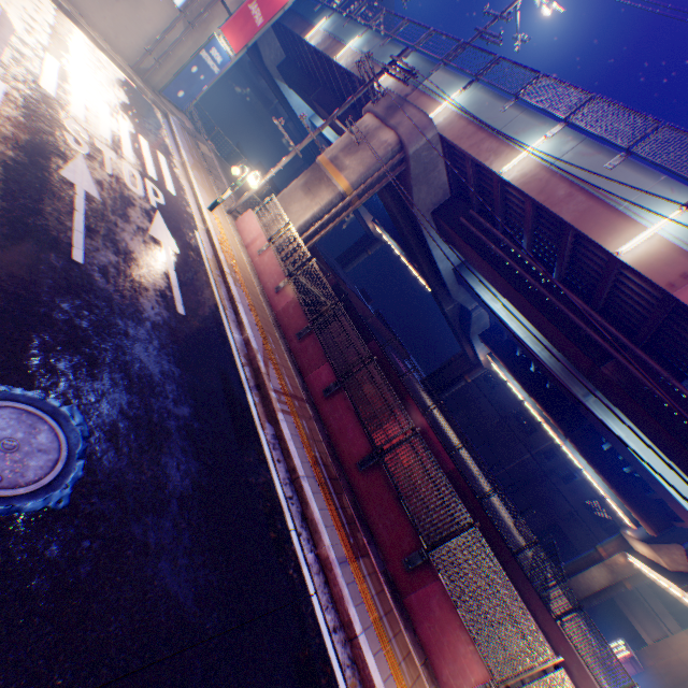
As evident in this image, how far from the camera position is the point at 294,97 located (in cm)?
3444

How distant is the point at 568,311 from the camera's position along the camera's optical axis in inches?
500

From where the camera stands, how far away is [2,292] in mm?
4391

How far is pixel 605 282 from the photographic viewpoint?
10859 millimetres

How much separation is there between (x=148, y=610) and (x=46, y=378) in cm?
288

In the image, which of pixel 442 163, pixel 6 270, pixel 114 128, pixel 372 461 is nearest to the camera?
pixel 6 270

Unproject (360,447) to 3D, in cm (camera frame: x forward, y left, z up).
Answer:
(894, -43, -270)

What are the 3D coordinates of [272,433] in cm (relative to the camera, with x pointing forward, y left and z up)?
(761, 158, -199)

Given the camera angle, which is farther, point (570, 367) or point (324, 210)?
point (570, 367)

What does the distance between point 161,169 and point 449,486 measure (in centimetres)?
1404

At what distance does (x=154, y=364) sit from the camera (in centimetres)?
588

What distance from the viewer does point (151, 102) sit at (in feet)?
58.2

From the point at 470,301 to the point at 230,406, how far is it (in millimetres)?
23078

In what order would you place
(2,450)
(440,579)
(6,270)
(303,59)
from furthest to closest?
1. (303,59)
2. (440,579)
3. (6,270)
4. (2,450)

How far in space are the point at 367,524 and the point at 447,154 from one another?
602 inches

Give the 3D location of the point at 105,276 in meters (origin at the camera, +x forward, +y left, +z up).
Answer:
(6.26, 4.33, 1.22)

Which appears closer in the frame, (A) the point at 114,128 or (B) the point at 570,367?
(A) the point at 114,128

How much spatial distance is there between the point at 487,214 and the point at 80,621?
18.0 metres

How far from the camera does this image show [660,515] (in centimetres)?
2167

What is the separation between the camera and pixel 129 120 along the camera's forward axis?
42.6 feet

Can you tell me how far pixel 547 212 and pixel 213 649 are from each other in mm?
13493

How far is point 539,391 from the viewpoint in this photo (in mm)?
27281

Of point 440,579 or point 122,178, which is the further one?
point 122,178
